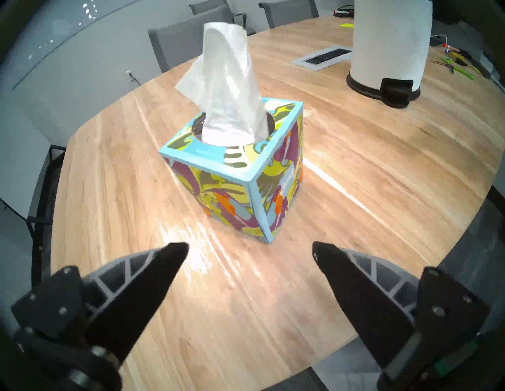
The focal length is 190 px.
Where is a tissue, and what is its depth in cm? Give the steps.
Position in the image: (226, 81)
Edges: (204, 25), (235, 145)
Span in pixels = sqrt((235 - 204)^2 + (145 - 25)^2) = 124 px
True span: about 9.3 cm
Distance = focal length * true span / span in pixels = 190 * 9.3 / 124 = 14.3 cm
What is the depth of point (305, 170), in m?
0.302
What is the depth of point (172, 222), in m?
0.292
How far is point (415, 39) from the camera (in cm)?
25.5
